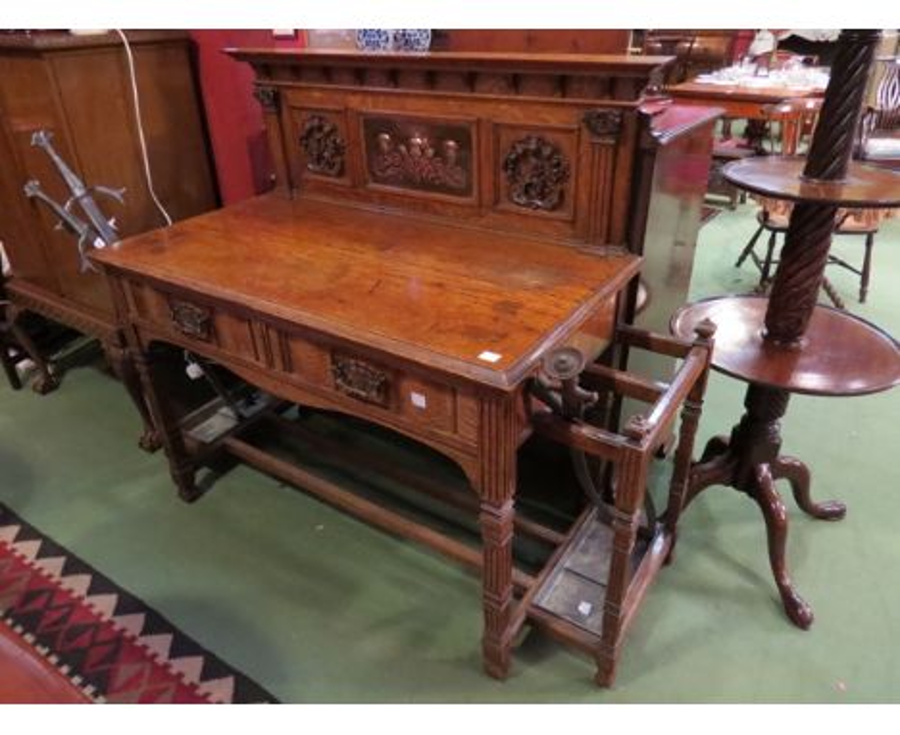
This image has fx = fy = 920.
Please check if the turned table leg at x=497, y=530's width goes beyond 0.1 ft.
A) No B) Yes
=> B
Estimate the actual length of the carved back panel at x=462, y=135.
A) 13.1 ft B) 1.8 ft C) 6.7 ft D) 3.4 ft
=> D
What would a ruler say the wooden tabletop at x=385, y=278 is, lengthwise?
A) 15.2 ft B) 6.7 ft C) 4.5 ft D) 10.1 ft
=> C
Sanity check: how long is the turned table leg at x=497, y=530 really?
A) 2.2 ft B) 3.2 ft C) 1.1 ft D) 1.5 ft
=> A
